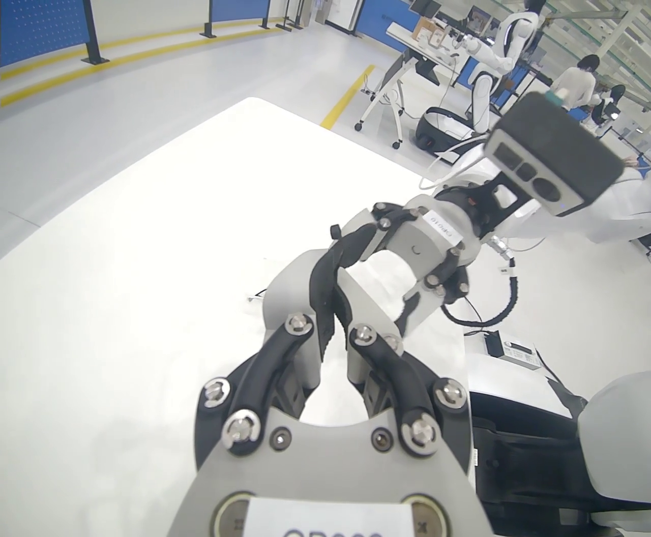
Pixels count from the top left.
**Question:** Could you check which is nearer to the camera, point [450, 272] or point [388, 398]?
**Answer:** point [388, 398]

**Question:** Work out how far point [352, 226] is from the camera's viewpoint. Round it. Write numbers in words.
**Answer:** seven inches

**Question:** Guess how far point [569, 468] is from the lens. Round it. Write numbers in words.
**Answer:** twenty-two inches

